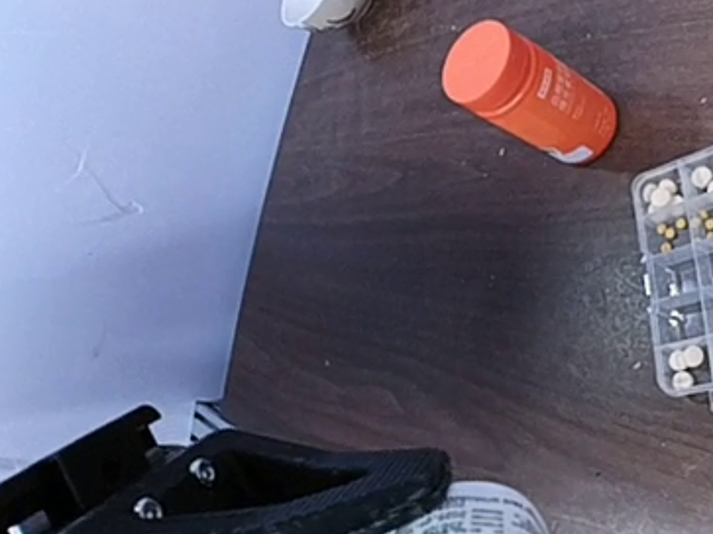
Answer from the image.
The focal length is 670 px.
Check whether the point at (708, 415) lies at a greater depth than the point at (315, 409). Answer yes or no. no
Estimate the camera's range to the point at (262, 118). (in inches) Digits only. 32.5
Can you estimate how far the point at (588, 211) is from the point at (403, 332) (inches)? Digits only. 7.2
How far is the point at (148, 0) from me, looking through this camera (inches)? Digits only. 28.8
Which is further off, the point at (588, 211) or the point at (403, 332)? point at (403, 332)
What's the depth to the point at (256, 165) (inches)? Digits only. 32.5
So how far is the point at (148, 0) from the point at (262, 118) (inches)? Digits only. 8.2
